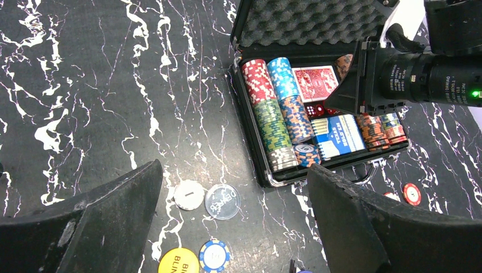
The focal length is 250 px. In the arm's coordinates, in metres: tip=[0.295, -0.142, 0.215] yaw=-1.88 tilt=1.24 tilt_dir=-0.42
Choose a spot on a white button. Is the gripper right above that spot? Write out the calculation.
White button: at (188, 195)
Going straight down, the gripper lands at: (188, 199)
Offset right in the picture ≈ 0.000 m
Offset up in the picture ≈ 0.005 m
Picture right, in the arm's axes = (cos(yaw), sin(yaw)) = (cos(-1.88), sin(-1.88)) = (-0.304, -0.953)
Picture up, in the arm's axes = (-sin(yaw), cos(yaw)) = (0.953, -0.304)
Move = offset right * picture right + offset up * picture up = 0.000 * (-0.304, -0.953) + 0.005 * (0.953, -0.304) = (0.005, -0.002) m
Goal = tip + move = (0.295, -0.142) + (0.005, -0.002) = (0.300, -0.144) m
Length of the move = sqrt(0.005^2 + (-0.002)^2) = 0.005 m
Lined up (within 0.02 m)? 0.005 < 0.02, so yes
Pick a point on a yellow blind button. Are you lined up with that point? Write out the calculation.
Yellow blind button: at (178, 263)
Going straight down, the gripper lands at: (188, 199)
Offset right in the picture ≈ -0.006 m
Offset up in the picture ≈ -0.076 m
Picture right, in the arm's axes = (cos(yaw), sin(yaw)) = (cos(-1.88), sin(-1.88)) = (-0.304, -0.953)
Picture up, in the arm's axes = (-sin(yaw), cos(yaw)) = (0.953, -0.304)
Move = offset right * picture right + offset up * picture up = -0.006 * (-0.304, -0.953) + (-0.076) * (0.953, -0.304) = (-0.071, 0.029) m
Goal = tip + move = (0.295, -0.142) + (-0.071, 0.029) = (0.224, -0.113) m
Length of the move = sqrt((-0.071)^2 + 0.029^2) = 0.077 m
Lined up (within 0.02 m)? 0.077 >= 0.02, so no
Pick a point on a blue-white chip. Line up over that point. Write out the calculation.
Blue-white chip: at (214, 256)
Going straight down, the gripper lands at: (188, 199)
Offset right in the picture ≈ 0.039 m
Offset up in the picture ≈ -0.069 m
Picture right, in the arm's axes = (cos(yaw), sin(yaw)) = (cos(-1.88), sin(-1.88)) = (-0.304, -0.953)
Picture up, in the arm's axes = (-sin(yaw), cos(yaw)) = (0.953, -0.304)
Move = offset right * picture right + offset up * picture up = 0.039 * (-0.304, -0.953) + (-0.069) * (0.953, -0.304) = (-0.078, -0.016) m
Goal = tip + move = (0.295, -0.142) + (-0.078, -0.016) = (0.217, -0.158) m
Length of the move = sqrt((-0.078)^2 + (-0.016)^2) = 0.080 m
Lined up already (within 0.02 m)? 0.080 >= 0.02, so no
